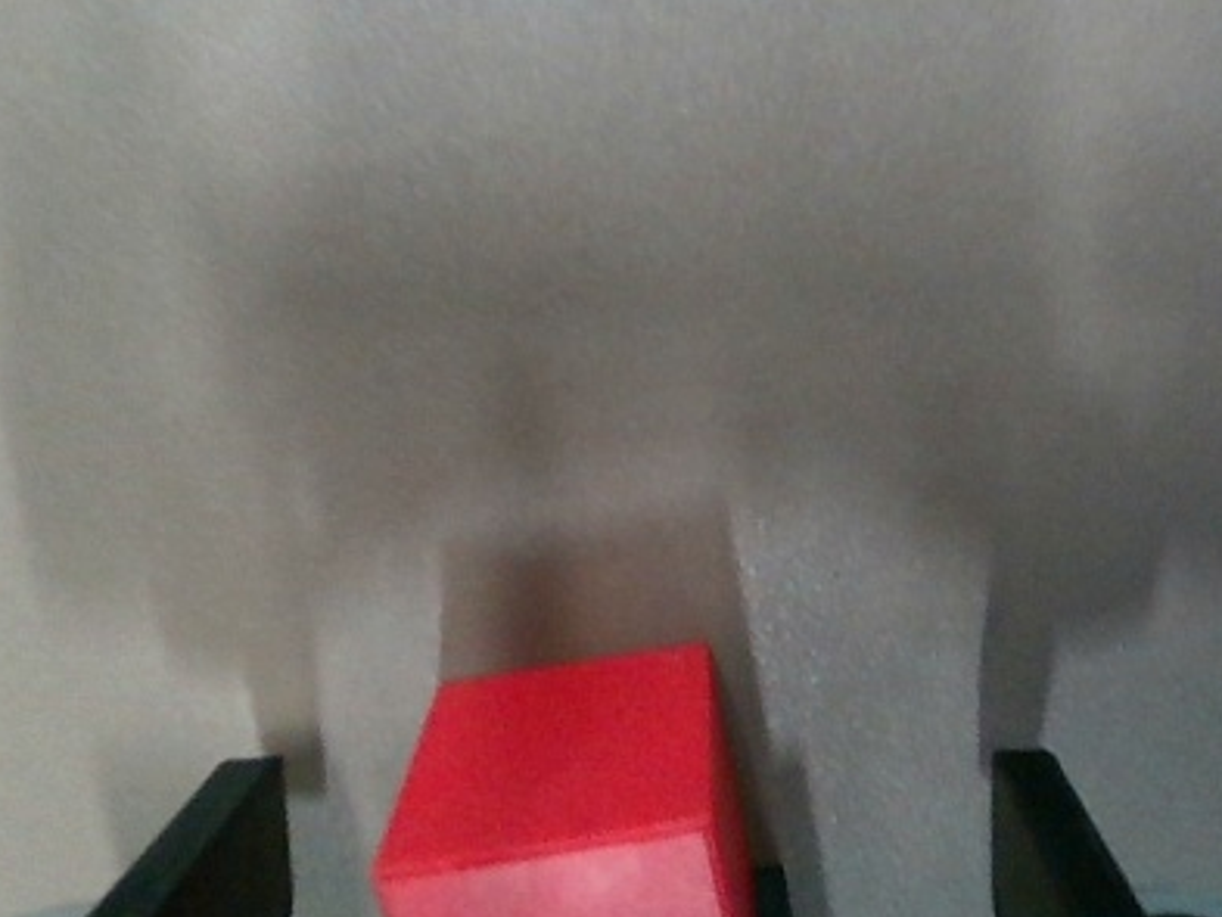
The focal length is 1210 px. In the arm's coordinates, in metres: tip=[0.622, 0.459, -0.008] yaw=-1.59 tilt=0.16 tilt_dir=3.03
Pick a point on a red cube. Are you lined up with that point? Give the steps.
Red cube: at (567, 865)
Spot straight below the gripper: (640, 775)
Gap right in the image: about -0.004 m
Gap up in the image: about 0.020 m, ignoring height (the point only appears below the landing spot because of the viewpoint)
Image right, in the arm's axes = (cos(yaw), sin(yaw)) = (cos(-1.59), sin(-1.59)) = (-0.019, -1.000)
Image up, in the arm's axes = (-sin(yaw), cos(yaw)) = (1.000, -0.019)
Move = gap right * image right + gap up * image up = -0.004 * (-0.019, -1.000) + 0.020 * (1.000, -0.019) = (0.020, 0.004) m
Target = tip + move = (0.622, 0.459) + (0.020, 0.004) = (0.642, 0.463) m
Distance to move = sqrt(0.020^2 + 0.004^2) = 0.02040 m
Lined up (within 0.02 m)? 0.02040 >= 0.02, so no
